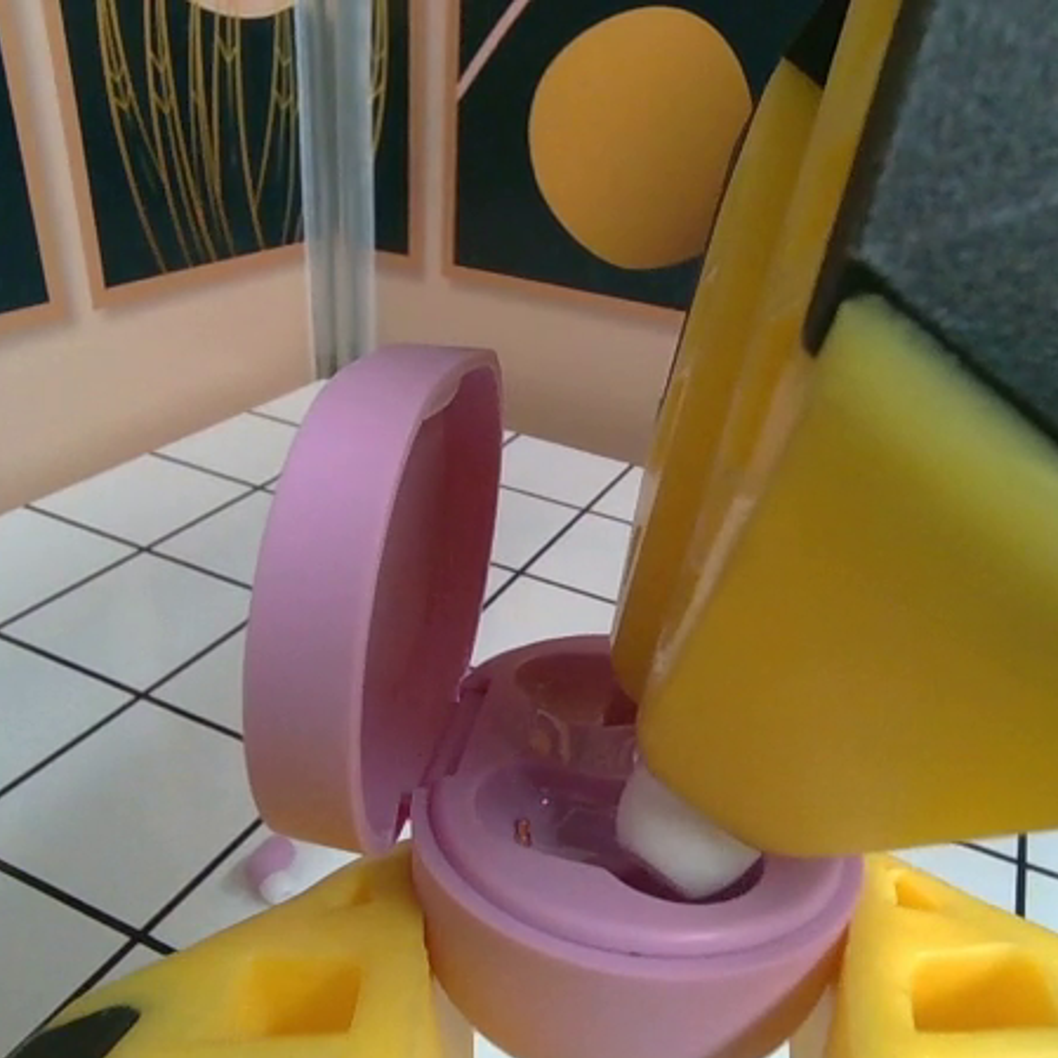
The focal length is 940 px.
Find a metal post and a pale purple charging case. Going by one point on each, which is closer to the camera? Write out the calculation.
Metal post: pixel (333, 189), depth ≈ 76.9 cm
Pale purple charging case: pixel (635, 946), depth ≈ 6.5 cm
Compare the depths: 6.5 < 76.9
Closer: pale purple charging case
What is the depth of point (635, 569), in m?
0.091
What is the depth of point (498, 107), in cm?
71.5
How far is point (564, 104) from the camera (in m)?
0.696
